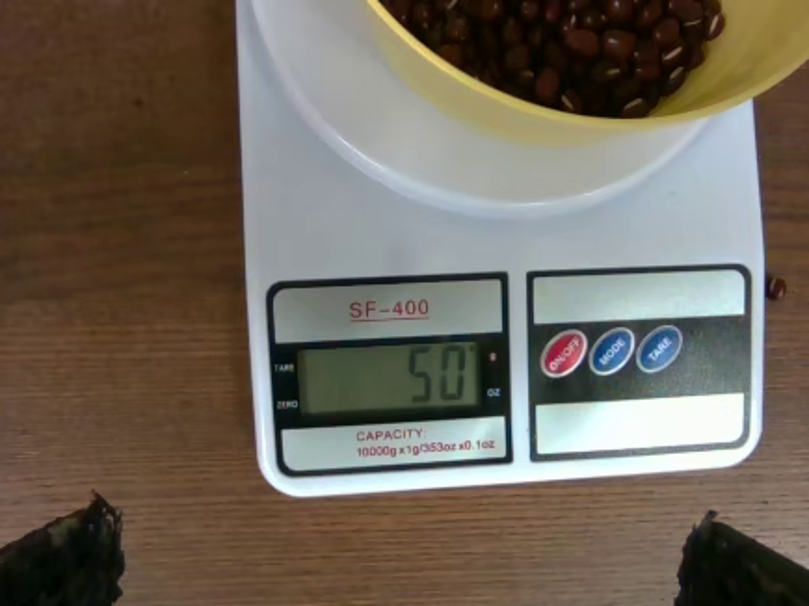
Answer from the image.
1. Report fingertip-to-bowl seen at (783, 58) range.
11.7 cm.
